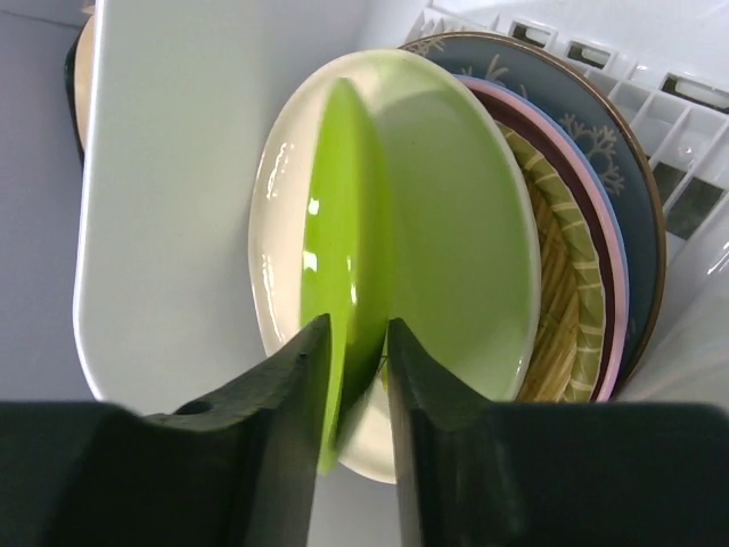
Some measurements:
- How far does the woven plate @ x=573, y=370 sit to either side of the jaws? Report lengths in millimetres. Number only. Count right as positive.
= +78
